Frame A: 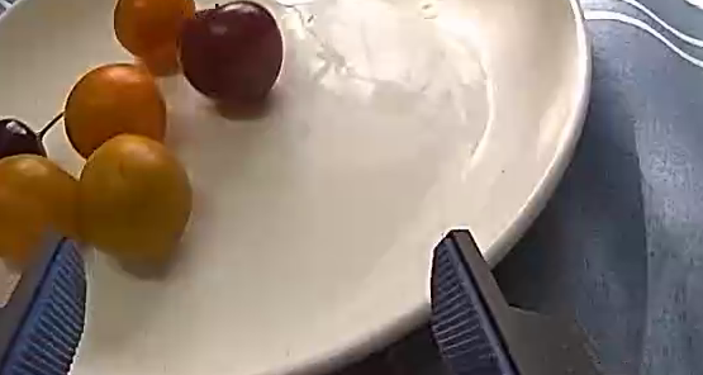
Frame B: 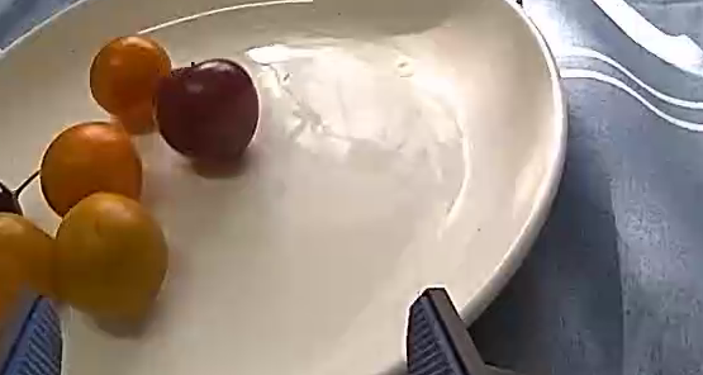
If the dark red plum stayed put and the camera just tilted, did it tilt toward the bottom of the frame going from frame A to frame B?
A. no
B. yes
A. no
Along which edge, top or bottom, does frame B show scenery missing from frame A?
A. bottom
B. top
B. top
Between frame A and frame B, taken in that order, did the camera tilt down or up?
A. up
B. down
A. up
